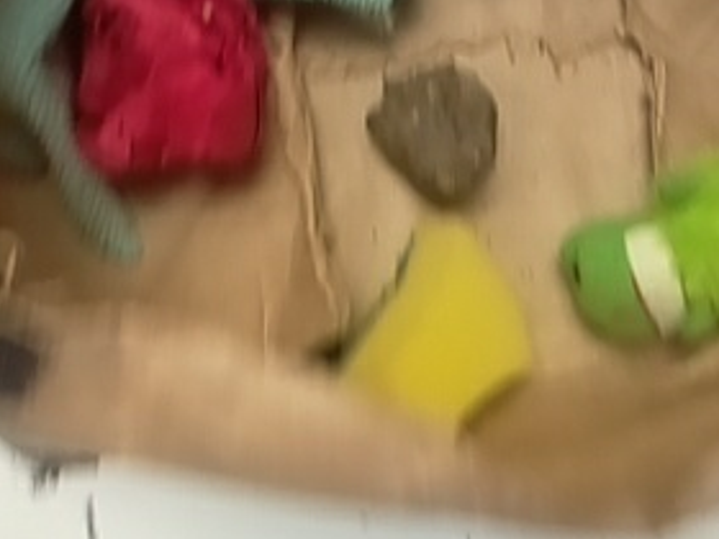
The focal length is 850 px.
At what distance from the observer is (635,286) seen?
0.226 metres

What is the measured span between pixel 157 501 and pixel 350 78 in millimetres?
138

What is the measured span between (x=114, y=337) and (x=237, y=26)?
0.431 ft

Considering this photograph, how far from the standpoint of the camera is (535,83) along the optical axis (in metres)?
0.260

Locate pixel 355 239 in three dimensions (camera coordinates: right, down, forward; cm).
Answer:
(-0.1, -0.9, 25.4)

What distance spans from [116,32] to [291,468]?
0.470ft

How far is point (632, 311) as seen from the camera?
0.748ft

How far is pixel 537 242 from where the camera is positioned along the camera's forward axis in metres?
0.255

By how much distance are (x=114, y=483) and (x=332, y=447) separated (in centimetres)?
14.9

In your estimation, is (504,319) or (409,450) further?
(504,319)

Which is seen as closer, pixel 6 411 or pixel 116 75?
pixel 6 411

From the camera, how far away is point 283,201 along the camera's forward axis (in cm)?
24.8

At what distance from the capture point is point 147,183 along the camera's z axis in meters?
0.251

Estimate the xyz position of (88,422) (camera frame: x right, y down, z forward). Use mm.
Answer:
(-41, 23, 128)

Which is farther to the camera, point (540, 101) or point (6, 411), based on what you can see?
point (540, 101)

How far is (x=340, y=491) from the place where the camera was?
0.124 m

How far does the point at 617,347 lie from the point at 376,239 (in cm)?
7.8

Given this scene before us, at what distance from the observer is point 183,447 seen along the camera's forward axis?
126 mm

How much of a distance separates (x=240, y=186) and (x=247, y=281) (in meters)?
0.027

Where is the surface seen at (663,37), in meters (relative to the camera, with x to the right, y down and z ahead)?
(0.091, -0.071, 0.258)

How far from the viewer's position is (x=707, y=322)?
0.221 metres
